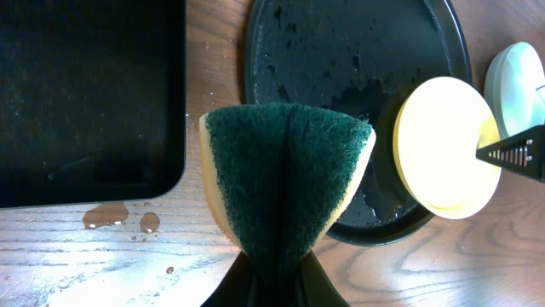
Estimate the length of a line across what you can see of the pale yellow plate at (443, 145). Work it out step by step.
Actual span ~ 18.6 cm
Opposite edges: (442, 76), (449, 219)
Apparent span = sqrt((449 - 442)**2 + (219 - 76)**2) = 143 px
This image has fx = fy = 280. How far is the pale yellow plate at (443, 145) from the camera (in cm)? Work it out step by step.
Distance = focal length * actual span / apparent span = 280 * 18.6 / 143 = 36.4 cm
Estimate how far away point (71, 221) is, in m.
0.198
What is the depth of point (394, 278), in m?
0.362
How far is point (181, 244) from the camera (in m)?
0.235
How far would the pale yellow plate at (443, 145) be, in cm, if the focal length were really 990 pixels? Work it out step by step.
Distance = focal length * actual span / apparent span = 990 * 18.6 / 143 = 128.8 cm
